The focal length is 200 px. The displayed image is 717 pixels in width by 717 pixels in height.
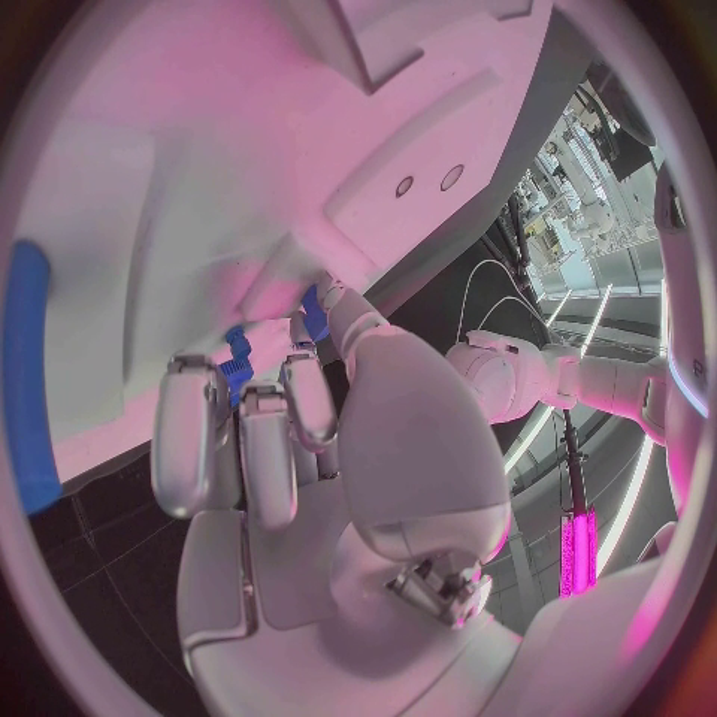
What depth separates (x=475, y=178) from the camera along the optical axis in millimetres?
136

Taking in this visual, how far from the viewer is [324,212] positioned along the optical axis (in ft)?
0.296

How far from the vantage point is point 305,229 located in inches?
3.64

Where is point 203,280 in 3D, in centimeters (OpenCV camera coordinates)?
(-6.4, -2.7, 7.1)

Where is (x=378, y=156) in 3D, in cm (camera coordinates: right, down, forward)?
(1.2, -7.4, 7.4)

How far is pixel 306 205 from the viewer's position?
0.261 feet

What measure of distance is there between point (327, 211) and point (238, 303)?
6.4cm

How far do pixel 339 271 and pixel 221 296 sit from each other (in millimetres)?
85

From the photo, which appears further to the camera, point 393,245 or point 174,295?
point 393,245

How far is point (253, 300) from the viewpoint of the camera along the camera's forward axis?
103 mm

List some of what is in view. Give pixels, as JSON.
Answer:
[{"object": "board", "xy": [178, 151]}, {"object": "blue cylinder", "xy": [30, 372]}]

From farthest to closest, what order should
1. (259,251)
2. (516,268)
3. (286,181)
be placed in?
(516,268), (259,251), (286,181)

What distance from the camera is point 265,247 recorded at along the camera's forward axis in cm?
8.4

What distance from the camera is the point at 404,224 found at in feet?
0.463

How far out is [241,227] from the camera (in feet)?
0.216

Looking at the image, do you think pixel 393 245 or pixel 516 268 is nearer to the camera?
pixel 393 245

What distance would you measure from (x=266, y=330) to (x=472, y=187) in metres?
0.222

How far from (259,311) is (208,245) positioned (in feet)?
0.176
